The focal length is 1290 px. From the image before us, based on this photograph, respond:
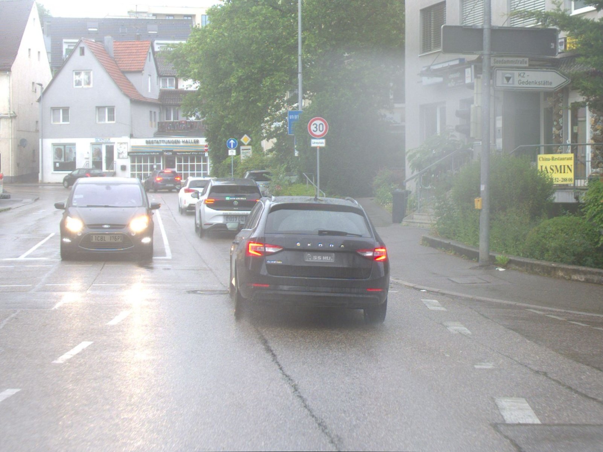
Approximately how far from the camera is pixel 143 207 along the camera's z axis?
25379 millimetres

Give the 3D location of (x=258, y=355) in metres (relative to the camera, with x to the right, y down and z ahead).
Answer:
(-0.40, 1.20, 12.04)

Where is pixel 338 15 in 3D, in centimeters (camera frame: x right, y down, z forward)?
(166, -937, 5771)

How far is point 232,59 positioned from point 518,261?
95.2 ft

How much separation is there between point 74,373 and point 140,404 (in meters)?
1.46

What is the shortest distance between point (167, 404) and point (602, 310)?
10.7 m

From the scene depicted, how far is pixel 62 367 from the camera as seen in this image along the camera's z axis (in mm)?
11041

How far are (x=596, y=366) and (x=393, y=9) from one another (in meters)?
39.3

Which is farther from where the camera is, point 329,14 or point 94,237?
point 329,14

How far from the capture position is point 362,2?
162 ft

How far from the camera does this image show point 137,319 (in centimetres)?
1487

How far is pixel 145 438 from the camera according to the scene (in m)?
7.99

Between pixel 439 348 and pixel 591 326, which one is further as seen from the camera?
pixel 591 326

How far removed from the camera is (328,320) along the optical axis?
555 inches

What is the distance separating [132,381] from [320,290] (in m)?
3.90

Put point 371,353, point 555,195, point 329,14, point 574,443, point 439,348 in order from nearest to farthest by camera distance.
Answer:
point 574,443 < point 371,353 < point 439,348 < point 555,195 < point 329,14

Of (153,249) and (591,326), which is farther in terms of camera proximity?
(153,249)

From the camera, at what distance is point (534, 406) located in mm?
9803

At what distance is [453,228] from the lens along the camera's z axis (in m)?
28.1

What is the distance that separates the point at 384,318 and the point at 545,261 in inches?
328

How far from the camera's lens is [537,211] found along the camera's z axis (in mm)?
27147

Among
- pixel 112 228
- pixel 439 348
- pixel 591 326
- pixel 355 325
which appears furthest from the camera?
pixel 112 228

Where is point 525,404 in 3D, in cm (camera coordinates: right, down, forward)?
(171, 136, 989)
